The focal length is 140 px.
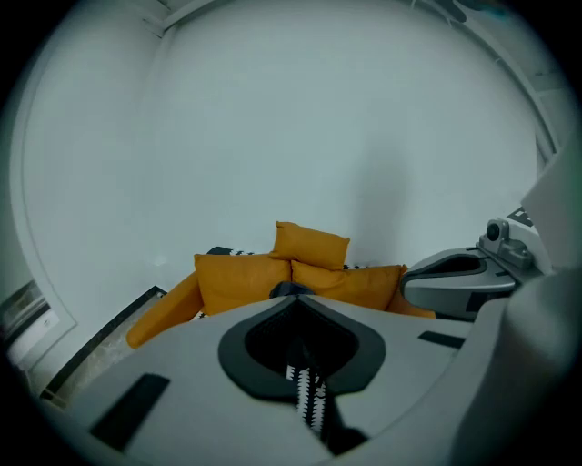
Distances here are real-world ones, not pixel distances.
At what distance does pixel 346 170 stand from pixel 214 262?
0.807 meters

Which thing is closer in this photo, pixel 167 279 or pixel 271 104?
pixel 271 104

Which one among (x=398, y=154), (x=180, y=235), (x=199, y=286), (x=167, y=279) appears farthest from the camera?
(x=167, y=279)

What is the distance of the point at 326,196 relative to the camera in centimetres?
63.4

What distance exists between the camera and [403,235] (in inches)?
24.43

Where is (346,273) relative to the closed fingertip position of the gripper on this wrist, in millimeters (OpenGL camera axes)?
(236, -138, -471)

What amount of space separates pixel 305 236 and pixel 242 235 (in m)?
0.377

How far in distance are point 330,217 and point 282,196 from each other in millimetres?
259

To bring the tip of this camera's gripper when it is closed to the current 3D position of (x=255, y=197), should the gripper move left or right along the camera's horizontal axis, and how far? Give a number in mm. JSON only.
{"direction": "left", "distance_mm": 199}

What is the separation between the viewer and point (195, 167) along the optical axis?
2.234 feet

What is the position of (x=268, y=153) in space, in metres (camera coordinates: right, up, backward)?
(-0.113, 0.381, -0.614)

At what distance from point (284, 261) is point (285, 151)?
0.527 meters

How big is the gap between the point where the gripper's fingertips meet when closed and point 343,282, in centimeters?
51.1

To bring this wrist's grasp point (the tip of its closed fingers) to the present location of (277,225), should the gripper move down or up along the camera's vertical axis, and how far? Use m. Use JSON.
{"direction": "up", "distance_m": 0.081}

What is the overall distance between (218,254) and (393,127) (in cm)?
118.0

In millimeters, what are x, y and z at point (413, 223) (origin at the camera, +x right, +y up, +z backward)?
(650, 41, -593)

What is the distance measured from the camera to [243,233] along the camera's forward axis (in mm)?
760

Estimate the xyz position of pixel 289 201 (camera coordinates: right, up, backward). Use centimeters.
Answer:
(-1.1, 14.6, -66.8)

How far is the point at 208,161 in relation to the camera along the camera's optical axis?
66.2cm

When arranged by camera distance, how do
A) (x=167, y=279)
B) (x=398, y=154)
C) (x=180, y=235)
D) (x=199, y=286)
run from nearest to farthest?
(x=398, y=154) → (x=199, y=286) → (x=180, y=235) → (x=167, y=279)

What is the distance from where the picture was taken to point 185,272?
3.045 ft

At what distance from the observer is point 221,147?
632mm

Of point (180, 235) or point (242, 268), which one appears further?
point (180, 235)

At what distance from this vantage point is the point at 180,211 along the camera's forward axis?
30.87 inches

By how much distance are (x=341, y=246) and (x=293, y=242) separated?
23.3 centimetres

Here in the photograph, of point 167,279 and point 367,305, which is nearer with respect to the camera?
point 367,305

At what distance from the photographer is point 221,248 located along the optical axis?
31.92 inches
